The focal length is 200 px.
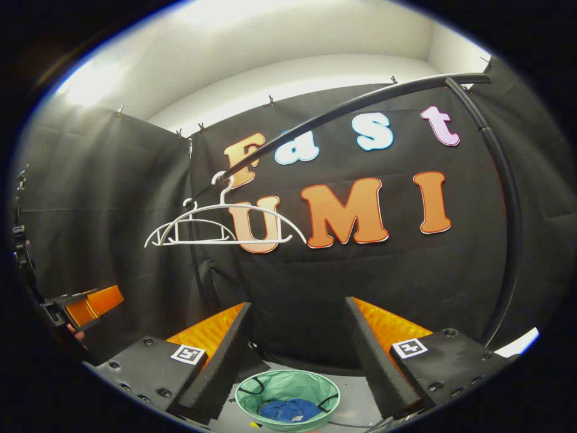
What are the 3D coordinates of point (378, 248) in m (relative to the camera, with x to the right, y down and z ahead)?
(0.382, 0.151, 0.752)

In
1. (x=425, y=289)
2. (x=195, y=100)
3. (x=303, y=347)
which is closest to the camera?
(x=425, y=289)

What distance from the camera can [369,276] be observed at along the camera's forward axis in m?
0.759

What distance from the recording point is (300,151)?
0.905m

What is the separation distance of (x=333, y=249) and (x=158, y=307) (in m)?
1.098

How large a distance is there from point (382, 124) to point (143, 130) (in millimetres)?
1415

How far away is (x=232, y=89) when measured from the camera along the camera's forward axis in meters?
1.747

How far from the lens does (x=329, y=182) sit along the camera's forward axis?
0.840 m

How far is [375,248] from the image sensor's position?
0.758 m

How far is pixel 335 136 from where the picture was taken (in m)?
0.840

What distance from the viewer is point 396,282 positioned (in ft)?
2.323

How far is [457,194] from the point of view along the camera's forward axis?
60.8 cm

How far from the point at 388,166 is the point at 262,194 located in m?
0.621

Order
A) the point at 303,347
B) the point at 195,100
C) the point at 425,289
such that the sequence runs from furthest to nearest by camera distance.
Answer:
the point at 195,100 → the point at 303,347 → the point at 425,289

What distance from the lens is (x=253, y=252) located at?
1.024 m

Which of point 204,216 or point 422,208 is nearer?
point 422,208

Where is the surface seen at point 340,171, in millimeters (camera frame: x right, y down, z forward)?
(232, -228, 825)

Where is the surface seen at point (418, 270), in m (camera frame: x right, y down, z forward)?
(0.563, 0.265, 0.672)

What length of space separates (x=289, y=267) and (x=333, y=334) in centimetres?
50.6

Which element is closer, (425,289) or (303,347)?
(425,289)

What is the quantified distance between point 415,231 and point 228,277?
1.061 m

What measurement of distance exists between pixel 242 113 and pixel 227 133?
185mm

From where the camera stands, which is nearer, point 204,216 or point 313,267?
point 313,267
